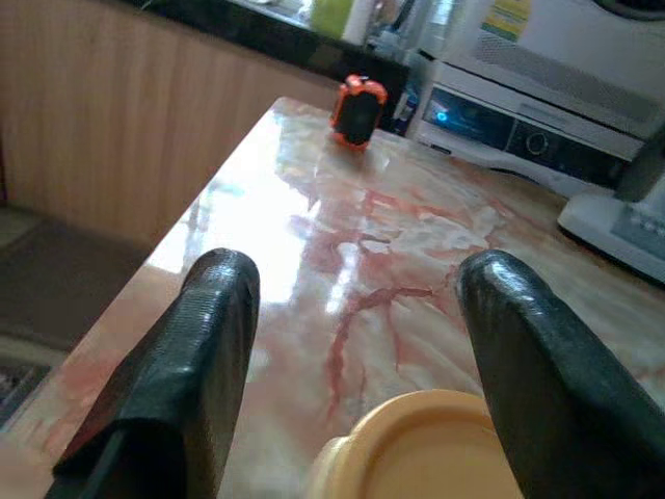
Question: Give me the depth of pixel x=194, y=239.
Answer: The camera is 0.310m from pixel x=194, y=239.

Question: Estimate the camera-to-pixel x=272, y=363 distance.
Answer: It's about 0.239m away.

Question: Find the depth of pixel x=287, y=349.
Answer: Pixel x=287, y=349 sits about 0.250m away.

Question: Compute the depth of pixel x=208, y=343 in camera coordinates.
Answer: It's about 0.065m away.

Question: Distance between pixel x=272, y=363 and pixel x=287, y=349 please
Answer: approx 0.014m

